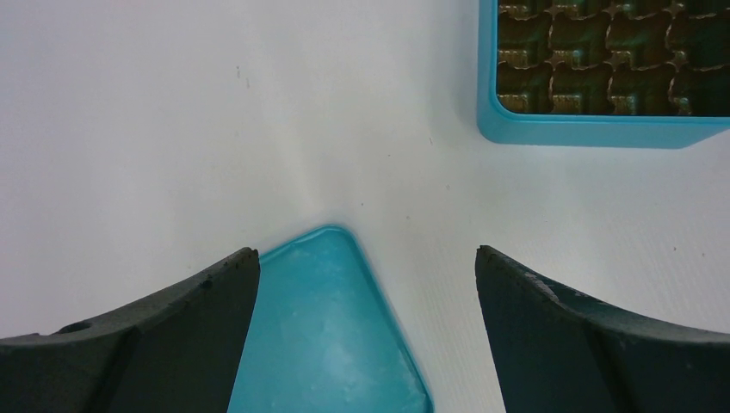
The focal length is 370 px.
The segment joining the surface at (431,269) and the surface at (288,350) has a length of 14.0 cm.
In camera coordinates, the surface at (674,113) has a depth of 28.4 cm.
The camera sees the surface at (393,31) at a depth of 35.0 cm.
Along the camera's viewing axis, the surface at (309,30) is 36.0 cm out.
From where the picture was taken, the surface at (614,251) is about 30.0 cm away.
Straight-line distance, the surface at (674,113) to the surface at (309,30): 32.0 cm.
